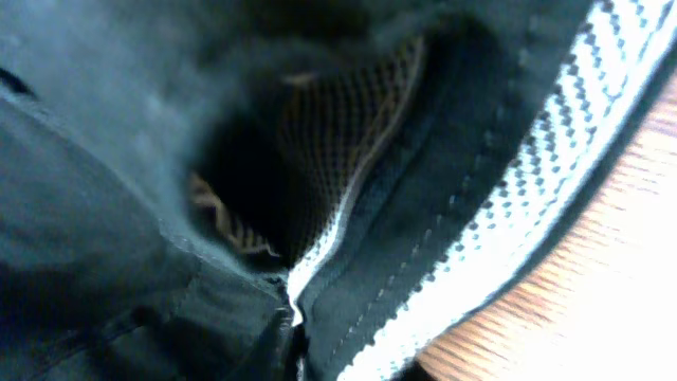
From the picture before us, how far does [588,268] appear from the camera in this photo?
75 millimetres

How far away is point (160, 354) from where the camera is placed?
5.76 inches

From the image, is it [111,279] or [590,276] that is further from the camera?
[111,279]

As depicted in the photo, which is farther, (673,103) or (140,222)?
(140,222)

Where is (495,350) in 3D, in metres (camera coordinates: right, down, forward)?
(0.041, 0.041, 0.087)

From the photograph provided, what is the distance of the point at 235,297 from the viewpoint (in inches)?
4.86

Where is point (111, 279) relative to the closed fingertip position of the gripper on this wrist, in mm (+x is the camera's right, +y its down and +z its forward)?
(-101, 6, 59)

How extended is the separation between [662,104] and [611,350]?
54 millimetres

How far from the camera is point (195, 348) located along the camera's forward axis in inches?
5.42

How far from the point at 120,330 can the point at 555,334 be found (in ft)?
0.559

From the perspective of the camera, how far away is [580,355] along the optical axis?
0.259 feet

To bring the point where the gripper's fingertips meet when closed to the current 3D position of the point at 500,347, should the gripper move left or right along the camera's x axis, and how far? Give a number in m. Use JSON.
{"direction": "right", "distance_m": 0.042}

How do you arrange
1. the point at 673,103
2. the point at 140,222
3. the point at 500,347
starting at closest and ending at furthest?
the point at 673,103
the point at 500,347
the point at 140,222

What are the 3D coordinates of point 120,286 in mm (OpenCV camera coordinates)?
(-96, 43, 152)

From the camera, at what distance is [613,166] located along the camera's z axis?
0.070 meters

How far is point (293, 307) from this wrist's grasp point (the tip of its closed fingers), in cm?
1.5

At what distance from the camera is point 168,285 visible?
5.53 inches

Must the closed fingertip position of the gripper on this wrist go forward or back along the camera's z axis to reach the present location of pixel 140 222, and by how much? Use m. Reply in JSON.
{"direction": "forward", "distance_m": 0.044}

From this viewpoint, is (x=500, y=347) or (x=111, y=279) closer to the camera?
(x=500, y=347)

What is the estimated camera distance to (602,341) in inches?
3.02

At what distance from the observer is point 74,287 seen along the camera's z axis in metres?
0.161

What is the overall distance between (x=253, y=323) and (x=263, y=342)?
0.191 feet

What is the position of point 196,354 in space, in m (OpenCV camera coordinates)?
(-0.056, 0.067, 0.138)

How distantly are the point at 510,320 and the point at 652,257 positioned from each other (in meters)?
0.032

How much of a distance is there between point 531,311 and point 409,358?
0.039m

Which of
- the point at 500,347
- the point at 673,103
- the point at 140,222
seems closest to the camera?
the point at 673,103
